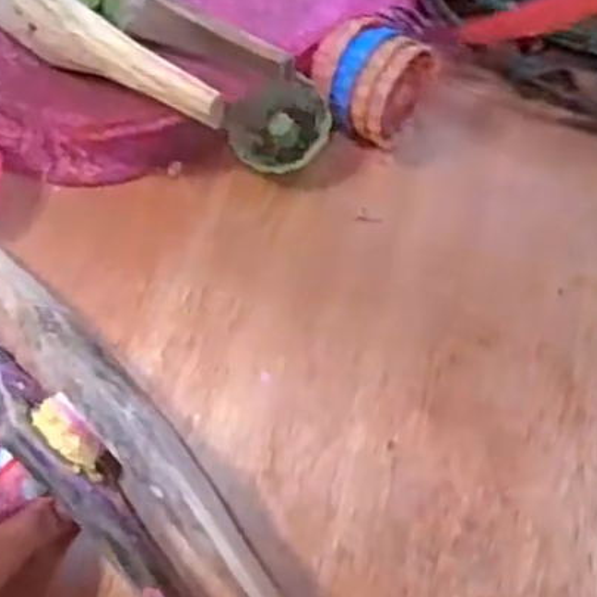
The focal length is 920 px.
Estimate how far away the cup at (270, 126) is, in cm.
56.6
